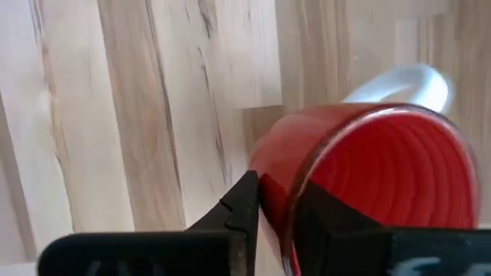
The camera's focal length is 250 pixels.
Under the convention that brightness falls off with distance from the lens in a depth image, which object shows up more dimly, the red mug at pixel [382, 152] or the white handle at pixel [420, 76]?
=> the white handle
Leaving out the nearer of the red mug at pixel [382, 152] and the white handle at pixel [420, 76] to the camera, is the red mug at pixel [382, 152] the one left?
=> no
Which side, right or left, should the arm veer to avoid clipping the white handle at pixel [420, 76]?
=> left
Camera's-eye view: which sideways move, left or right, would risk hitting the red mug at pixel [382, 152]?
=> right
